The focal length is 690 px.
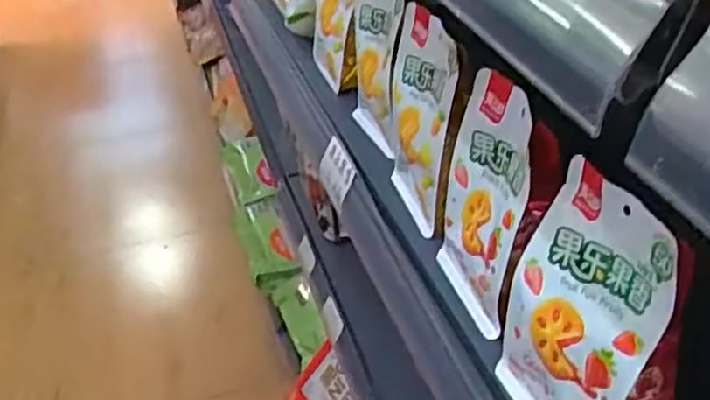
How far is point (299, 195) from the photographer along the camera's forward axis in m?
1.301

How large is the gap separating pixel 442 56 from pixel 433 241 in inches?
5.55

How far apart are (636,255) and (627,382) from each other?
6.3 cm

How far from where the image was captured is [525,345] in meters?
0.400

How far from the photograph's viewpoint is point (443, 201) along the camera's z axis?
0.515 metres

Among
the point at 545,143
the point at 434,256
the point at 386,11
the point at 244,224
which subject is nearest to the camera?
the point at 545,143

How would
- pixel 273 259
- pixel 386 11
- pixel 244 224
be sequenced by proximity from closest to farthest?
pixel 386 11
pixel 273 259
pixel 244 224

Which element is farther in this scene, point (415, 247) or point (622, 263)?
point (415, 247)

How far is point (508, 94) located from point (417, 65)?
129 mm

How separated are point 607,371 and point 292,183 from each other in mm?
1020

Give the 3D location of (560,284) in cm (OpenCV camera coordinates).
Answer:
(11.2, 4.6, 36.9)

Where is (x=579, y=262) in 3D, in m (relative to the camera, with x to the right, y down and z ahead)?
(0.118, 0.033, 0.358)

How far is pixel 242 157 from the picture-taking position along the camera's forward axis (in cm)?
197.5

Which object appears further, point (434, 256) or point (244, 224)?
point (244, 224)

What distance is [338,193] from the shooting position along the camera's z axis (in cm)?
64.5

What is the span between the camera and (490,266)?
0.434 metres

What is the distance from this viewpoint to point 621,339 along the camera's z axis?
0.326 meters

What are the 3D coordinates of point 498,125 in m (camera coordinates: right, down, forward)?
(0.091, -0.047, 0.438)

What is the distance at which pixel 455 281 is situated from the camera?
19.29 inches

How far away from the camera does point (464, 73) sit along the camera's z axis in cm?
46.7

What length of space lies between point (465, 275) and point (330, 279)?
0.649 meters

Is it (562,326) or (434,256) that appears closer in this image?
(562,326)

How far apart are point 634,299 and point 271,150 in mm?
1188
